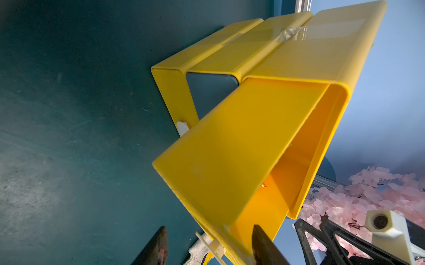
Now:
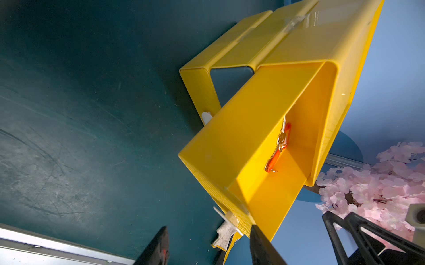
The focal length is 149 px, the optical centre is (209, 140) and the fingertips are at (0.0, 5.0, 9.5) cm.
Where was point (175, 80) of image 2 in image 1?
[146, 80]
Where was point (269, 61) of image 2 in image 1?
[259, 73]
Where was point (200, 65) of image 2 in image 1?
[175, 66]
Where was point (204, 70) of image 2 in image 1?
[179, 72]
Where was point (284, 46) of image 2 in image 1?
[276, 58]
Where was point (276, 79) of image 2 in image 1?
[269, 97]
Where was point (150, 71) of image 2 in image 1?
[110, 65]
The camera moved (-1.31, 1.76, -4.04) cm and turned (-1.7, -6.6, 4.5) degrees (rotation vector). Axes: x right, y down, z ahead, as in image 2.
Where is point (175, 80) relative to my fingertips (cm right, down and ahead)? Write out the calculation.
Same point in image 1: (146, 80)
Lens distortion: small
Without the rotation = (146, 80) rotated by (1.7, 6.6, -4.5) degrees = (160, 82)
Parallax in x = 160 - 175 = -15 px
Pixels from centre = 160 - 209 = -49 px
Depth = (focal length * move right - pixels from centre * move ahead) / parallax = (149 * (-1.31) - (-49) * (-4.04)) / (-15) = (-195.19 - 197.96) / (-15) = -393.15 / (-15) = 26.2 cm
Right of the camera ~ -6.0 cm
Down from the camera ~ -9.9 cm
From the fingertips = (right, down, depth) - fingertips = (-6.0, -9.9, 26.2) - (0.0, 5.0, 9.5) = (-6.0, -14.9, 16.7) cm
Would the fingertips close on that exact spot? no
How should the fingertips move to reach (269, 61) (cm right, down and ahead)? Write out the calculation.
Same point in image 1: (259, 73)
Lens distortion: small
Without the rotation = (259, 73) rotated by (1.7, 6.6, -4.5) degrees = (274, 60)
Parallax in x = 274 - 269 = 5 px, too small to triangulate
Estimated depth ~ 15.7 cm
Right of the camera ~ 6.4 cm
Down from the camera ~ -7.8 cm
From the fingertips = (right, down, depth) - fingertips = (6.4, -7.8, 15.7) - (0.0, 5.0, 9.5) = (6.4, -12.8, 6.2) cm
Would the fingertips close on that exact spot? no
